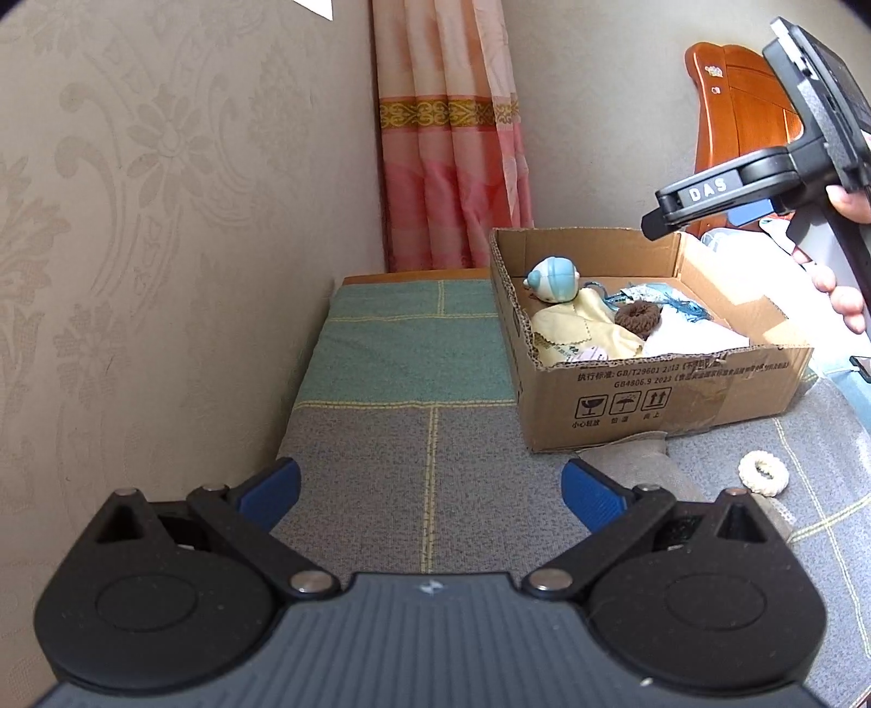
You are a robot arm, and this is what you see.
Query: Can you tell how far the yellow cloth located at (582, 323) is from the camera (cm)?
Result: 33.7 centimeters
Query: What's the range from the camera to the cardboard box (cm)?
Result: 23.9 centimeters
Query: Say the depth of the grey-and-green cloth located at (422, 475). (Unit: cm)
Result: 26.4 centimeters
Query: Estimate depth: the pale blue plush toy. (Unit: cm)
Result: 36.7 centimeters
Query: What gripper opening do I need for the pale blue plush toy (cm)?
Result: 4.7 centimeters
